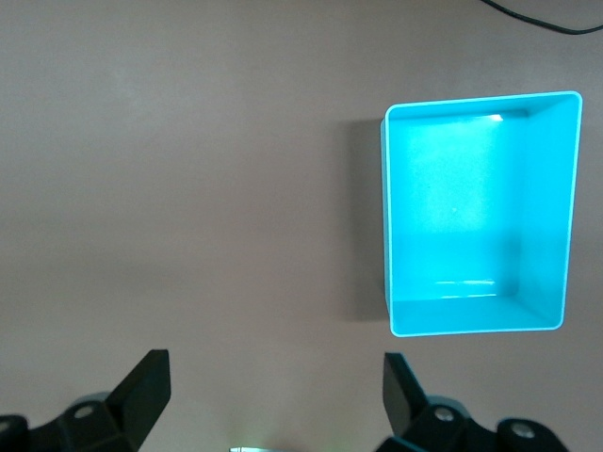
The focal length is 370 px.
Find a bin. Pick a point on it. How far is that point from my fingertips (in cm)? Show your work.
Where the fingertips would meet: at (279, 360), depth ≈ 16.4 cm
Bin: at (462, 207), depth ≈ 58.0 cm
Ahead = object depth - fingertip depth = 58.0 - 16.4 = 41.6 cm
Right of the fingertips ≈ 26.3 cm
Down from the fingertips ≈ -9.1 cm
Straight-line distance = √(ahead² + right² + down²) = √(41.6² + 26.3² + (-9.1)²) = 50.1 cm
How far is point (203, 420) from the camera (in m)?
0.690
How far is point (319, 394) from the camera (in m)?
0.666
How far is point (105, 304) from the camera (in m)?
0.646
